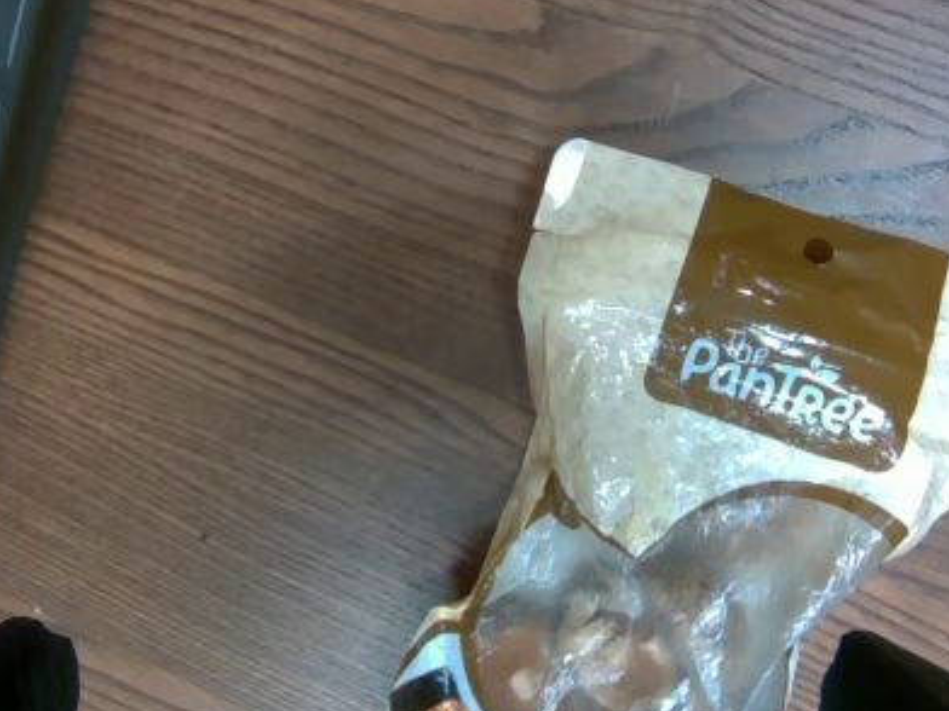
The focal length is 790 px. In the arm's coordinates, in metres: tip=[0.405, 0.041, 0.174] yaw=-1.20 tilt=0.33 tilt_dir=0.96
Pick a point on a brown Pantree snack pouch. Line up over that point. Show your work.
Brown Pantree snack pouch: pixel (795, 373)
Spot straight below the gripper: (532, 410)
Gap right in the image ≈ 0.072 m
Gap up in the image ≈ 0.018 m
Image right, in the arm's axes = (cos(yaw), sin(yaw)) = (cos(-1.20), sin(-1.20)) = (0.362, -0.932)
Image up, in the arm's axes = (-sin(yaw), cos(yaw)) = (0.932, 0.362)
Move = gap right * image right + gap up * image up = 0.072 * (0.362, -0.932) + 0.018 * (0.932, 0.362) = (0.043, -0.061) m
Target = tip + move = (0.405, 0.041) + (0.043, -0.061) = (0.448, -0.020) m
Length of the move = sqrt(0.043^2 + (-0.061)^2) = 0.075 m
Already lined up (within 0.02 m)? 0.075 >= 0.02, so no
